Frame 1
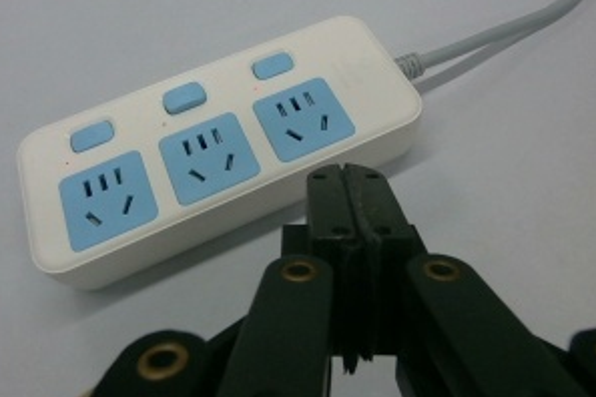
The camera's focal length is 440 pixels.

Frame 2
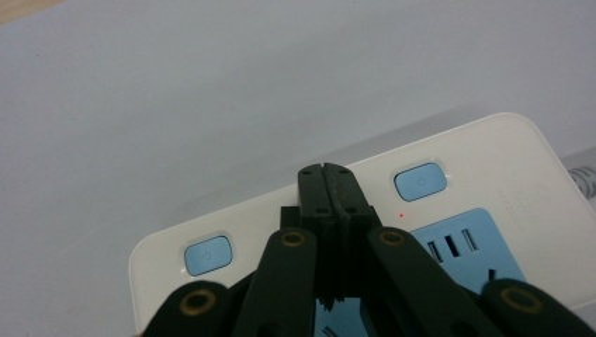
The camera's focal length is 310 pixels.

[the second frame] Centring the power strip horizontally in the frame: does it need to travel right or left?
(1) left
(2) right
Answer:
1
